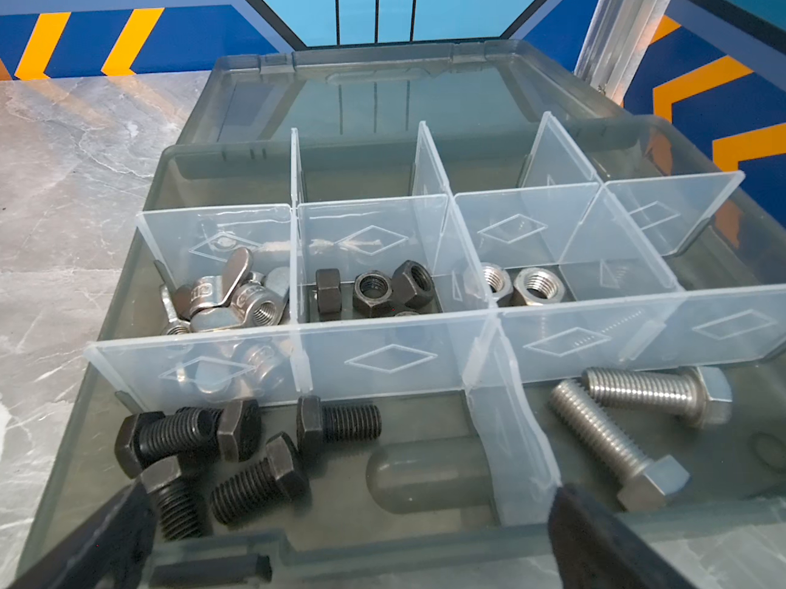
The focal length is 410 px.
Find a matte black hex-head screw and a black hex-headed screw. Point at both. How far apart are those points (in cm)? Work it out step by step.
Matte black hex-head screw: pixel (348, 423), depth ≈ 16.5 cm
Black hex-headed screw: pixel (166, 481), depth ≈ 14.6 cm
Offset in the image plane ≈ 6.6 cm
Depth offset = 16.5 - 14.6 = 1.9 cm
Total distance = √(offset in the image plane² + depth offset²) = √(6.6² + 1.9²) = 6.9 cm
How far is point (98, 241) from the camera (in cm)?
25.6
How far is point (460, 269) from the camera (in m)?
0.178
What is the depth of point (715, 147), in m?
0.321
